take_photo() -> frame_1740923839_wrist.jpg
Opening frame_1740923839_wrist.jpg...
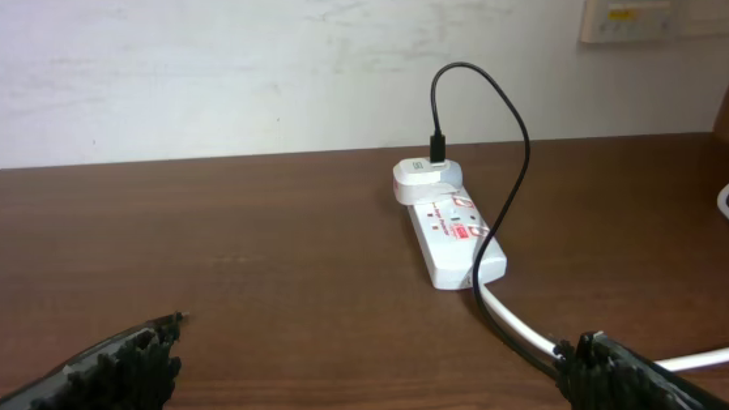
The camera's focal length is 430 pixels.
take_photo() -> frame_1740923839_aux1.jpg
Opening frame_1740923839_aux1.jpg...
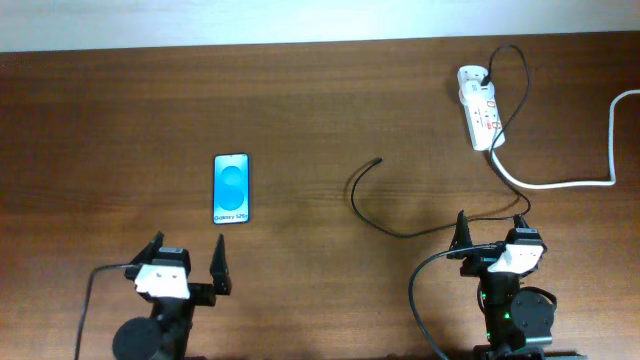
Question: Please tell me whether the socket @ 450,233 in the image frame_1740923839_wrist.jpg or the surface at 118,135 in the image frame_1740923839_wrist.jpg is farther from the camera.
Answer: The surface at 118,135 in the image frame_1740923839_wrist.jpg.

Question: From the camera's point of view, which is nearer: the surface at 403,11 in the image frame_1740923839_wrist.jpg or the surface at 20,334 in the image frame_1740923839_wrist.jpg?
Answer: The surface at 20,334 in the image frame_1740923839_wrist.jpg.

